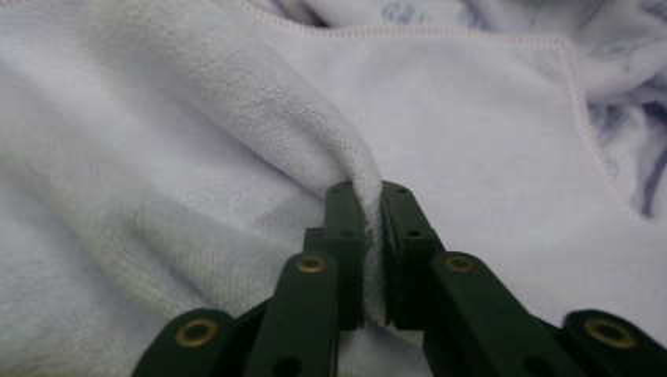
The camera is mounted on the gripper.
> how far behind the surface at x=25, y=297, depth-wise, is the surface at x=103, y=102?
30mm
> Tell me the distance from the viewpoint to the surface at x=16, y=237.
98mm
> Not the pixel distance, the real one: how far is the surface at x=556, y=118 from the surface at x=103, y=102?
207mm
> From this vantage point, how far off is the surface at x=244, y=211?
112mm
